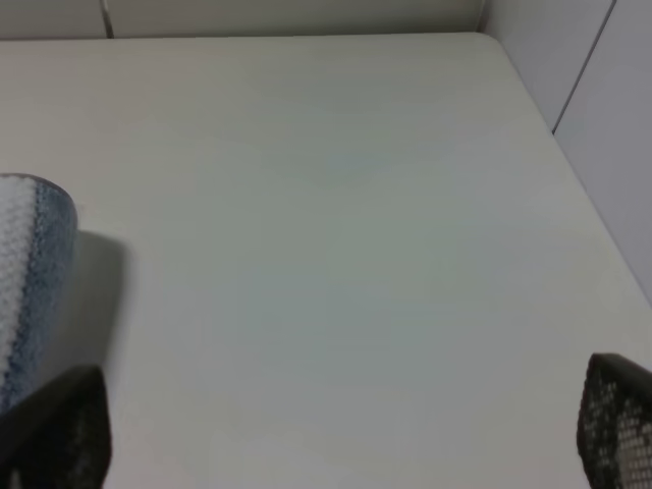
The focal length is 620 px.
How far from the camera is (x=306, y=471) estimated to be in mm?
361

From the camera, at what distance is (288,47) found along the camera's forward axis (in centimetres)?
67.1

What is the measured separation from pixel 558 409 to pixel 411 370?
0.095m

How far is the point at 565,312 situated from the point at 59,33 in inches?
23.03

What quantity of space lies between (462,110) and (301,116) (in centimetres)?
16.0

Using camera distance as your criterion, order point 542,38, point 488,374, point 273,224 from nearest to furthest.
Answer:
point 488,374, point 273,224, point 542,38

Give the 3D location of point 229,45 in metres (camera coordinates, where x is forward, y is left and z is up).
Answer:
(0.666, 0.106, 0.214)

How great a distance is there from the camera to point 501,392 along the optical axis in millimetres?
404

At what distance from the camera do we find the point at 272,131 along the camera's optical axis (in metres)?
0.574

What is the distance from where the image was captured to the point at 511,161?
1.859ft

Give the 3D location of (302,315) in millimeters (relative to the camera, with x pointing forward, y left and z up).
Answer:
(438, 19, -49)

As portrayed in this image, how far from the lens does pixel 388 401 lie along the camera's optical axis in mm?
395

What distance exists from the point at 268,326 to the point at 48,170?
9.52 inches

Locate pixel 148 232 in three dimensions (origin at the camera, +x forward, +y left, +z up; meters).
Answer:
(0.482, 0.140, 0.010)

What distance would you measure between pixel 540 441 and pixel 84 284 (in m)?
0.323

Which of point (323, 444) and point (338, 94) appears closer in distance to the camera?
point (323, 444)

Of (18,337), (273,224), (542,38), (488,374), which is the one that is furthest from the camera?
(542,38)

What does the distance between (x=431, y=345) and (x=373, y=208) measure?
0.138 meters

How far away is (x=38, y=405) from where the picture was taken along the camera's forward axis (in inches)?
3.66

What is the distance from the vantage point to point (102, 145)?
0.546 meters

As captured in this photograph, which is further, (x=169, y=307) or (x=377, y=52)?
(x=377, y=52)

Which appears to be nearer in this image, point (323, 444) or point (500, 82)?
point (323, 444)

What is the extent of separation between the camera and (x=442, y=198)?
52.9 cm
